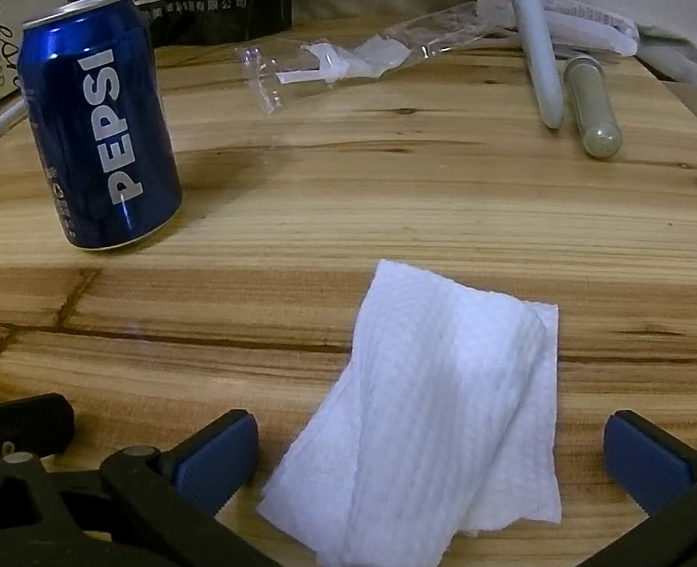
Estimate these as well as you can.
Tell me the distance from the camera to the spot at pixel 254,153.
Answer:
The spot at pixel 254,153 sits about 12.8 in away.
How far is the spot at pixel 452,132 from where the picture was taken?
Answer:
About 12.9 in.
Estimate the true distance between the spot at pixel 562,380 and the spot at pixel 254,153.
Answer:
The distance is about 9.0 in.
